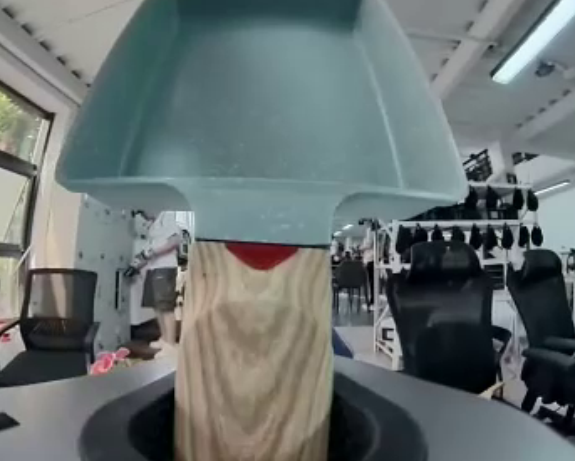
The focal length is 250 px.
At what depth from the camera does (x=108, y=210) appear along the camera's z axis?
7.317 ft

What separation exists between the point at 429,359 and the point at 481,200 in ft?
7.66

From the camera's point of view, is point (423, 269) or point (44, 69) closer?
point (423, 269)

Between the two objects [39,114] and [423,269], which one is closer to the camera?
[423,269]

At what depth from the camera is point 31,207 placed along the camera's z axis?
5.962 feet

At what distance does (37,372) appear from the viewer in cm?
82.7

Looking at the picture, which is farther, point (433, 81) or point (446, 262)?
point (433, 81)

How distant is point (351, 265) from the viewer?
3.72m

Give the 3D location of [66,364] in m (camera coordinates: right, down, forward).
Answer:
(-1.175, 0.749, 0.986)

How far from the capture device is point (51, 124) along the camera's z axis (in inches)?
77.97

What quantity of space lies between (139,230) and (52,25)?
2.34m

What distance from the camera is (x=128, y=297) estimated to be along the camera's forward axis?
247.9 centimetres

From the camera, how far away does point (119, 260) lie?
2.40m

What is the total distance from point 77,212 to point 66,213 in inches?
6.38

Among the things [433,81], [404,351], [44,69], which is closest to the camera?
[404,351]

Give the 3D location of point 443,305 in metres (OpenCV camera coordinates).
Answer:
(0.685, 0.328, 1.022)

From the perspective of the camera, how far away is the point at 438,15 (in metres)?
1.52

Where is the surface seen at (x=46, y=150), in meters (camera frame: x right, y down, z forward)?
(-2.558, -0.867, 1.943)

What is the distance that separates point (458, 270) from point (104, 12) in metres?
2.83

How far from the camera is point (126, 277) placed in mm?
2476

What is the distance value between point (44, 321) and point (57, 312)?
4.09 inches

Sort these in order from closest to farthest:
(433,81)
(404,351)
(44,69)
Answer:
(404,351)
(44,69)
(433,81)

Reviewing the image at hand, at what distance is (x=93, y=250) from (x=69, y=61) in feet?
6.28
